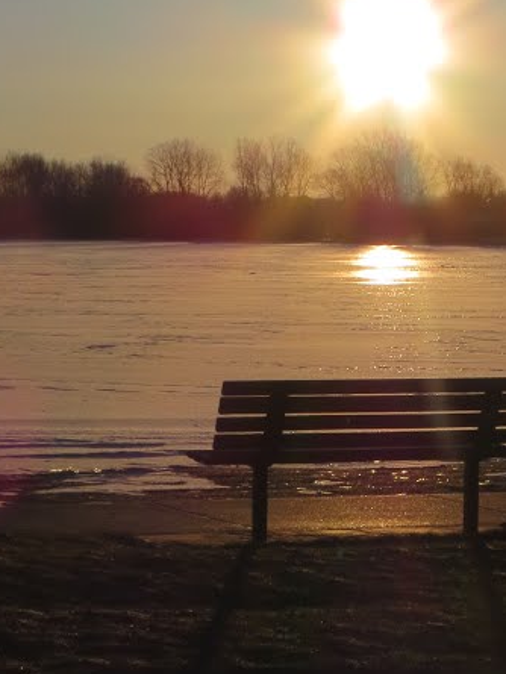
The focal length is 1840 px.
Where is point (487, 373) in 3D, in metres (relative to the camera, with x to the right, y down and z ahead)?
(3.10, 0.48, 24.23)

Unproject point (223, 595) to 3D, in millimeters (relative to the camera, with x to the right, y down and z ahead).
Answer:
(-127, 1097, 7763)

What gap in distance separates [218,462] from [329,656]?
9.43 feet

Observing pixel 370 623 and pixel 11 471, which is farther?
pixel 11 471

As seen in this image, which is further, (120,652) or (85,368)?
(85,368)

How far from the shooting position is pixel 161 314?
40.0m

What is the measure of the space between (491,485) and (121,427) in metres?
6.54

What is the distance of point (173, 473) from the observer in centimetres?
1454

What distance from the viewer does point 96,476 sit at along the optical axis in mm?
14190

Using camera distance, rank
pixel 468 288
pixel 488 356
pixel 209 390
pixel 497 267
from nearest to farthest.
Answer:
1. pixel 209 390
2. pixel 488 356
3. pixel 468 288
4. pixel 497 267

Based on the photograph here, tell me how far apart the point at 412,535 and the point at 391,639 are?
272 centimetres

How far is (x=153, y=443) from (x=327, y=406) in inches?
301

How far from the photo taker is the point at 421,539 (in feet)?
30.8

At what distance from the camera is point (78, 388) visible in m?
22.9

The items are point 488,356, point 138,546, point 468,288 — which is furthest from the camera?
point 468,288

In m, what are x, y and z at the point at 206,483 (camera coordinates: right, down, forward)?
(-0.35, 1.10, 13.77)

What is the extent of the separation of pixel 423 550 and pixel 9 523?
259 cm

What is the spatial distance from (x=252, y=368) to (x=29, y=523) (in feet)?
51.5

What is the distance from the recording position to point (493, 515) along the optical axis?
10.6m

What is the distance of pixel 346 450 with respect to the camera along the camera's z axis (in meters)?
9.51

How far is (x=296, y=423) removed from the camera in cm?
953

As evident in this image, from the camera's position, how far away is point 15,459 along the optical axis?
15616 mm

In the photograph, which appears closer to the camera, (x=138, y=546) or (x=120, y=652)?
(x=120, y=652)
